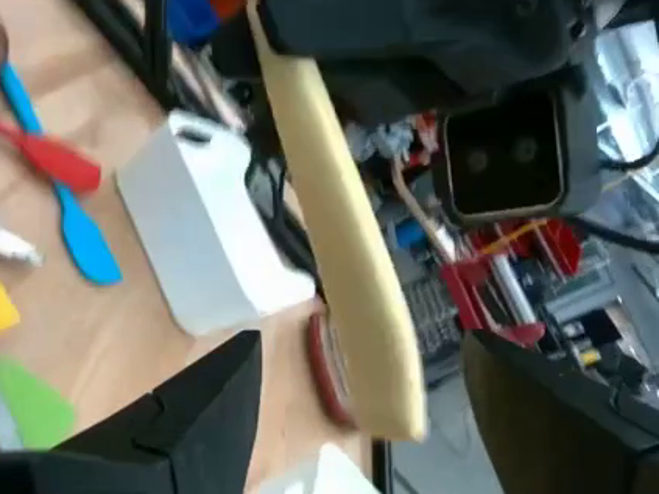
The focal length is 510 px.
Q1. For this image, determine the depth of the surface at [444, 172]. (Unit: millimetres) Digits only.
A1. 197

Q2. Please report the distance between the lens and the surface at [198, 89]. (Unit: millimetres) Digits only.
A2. 694

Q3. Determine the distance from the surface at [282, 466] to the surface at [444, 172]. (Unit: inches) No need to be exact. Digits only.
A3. 15

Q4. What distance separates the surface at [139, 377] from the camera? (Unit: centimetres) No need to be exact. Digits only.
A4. 38

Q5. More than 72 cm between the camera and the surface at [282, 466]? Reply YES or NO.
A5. NO

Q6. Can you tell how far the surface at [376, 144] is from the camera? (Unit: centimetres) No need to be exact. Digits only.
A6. 226

